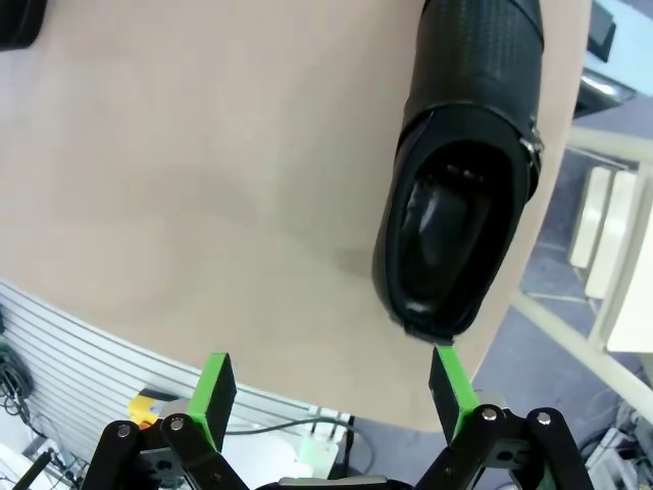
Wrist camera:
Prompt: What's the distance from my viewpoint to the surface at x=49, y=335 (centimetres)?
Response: 56.1 cm

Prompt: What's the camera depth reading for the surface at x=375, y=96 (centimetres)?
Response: 23.6 cm

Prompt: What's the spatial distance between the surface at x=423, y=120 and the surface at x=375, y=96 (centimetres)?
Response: 8.8 cm

